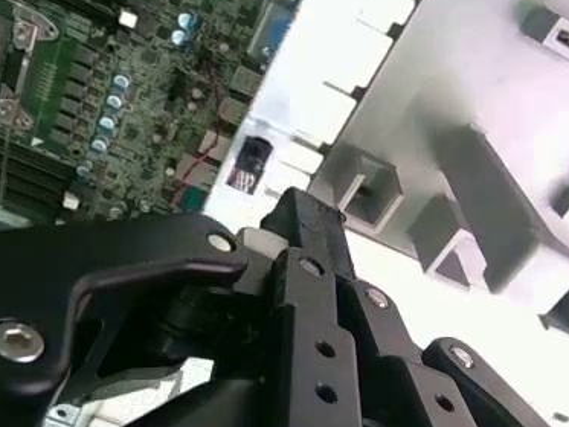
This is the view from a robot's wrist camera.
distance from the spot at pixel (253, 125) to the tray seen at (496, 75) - 21.0cm
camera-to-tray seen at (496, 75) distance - 35.0cm
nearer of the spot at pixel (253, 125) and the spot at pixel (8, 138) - The spot at pixel (253, 125)
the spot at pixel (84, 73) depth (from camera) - 33.2cm
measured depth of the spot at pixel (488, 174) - 31.8cm
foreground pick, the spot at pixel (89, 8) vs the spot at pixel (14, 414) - The spot at pixel (14, 414)
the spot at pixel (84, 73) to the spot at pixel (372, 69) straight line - 16.1cm
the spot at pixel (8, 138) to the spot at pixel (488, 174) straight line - 27.1cm
